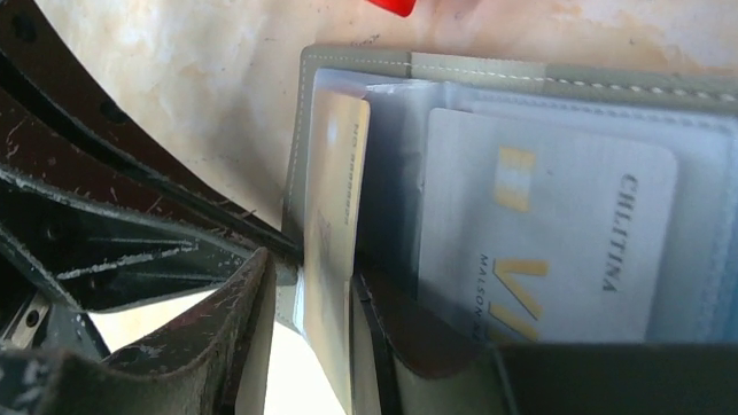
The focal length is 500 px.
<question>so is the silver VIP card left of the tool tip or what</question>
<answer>no</answer>
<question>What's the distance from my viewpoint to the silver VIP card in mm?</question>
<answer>103</answer>
